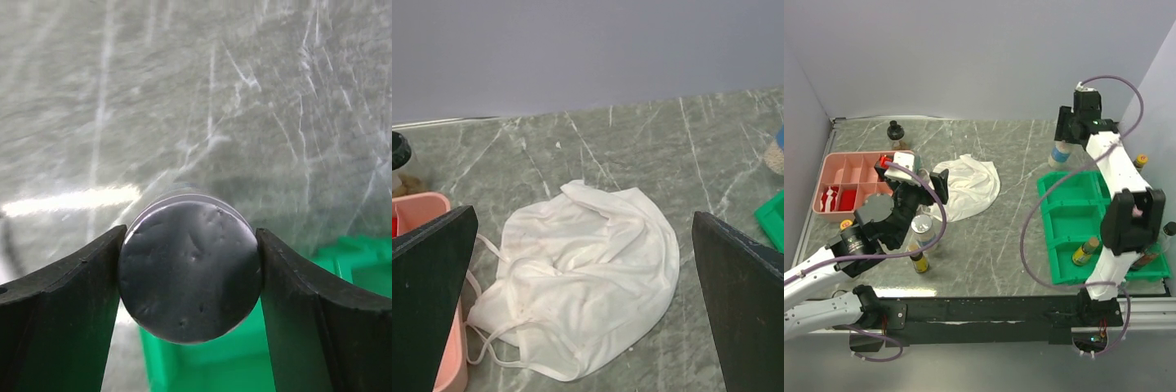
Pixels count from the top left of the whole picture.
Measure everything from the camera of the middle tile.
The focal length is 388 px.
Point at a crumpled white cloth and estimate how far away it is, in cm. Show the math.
Pixel: (582, 278)
Opposite edges: (491, 333), (666, 218)
Size in pixels = sqrt((666 - 491)^2 + (333 - 218)^2) = 209 px
Actual size ≈ 27.7 cm
Depth = focal length * actual size / size in pixels = 388 * 27.7 / 209 = 51.4 cm
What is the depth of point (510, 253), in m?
0.51
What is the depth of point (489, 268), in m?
0.51
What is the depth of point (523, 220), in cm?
54.7
